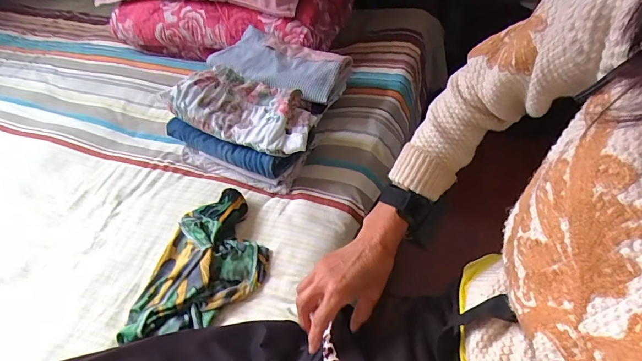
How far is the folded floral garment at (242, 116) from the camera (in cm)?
72.4
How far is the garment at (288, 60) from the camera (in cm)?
84.6
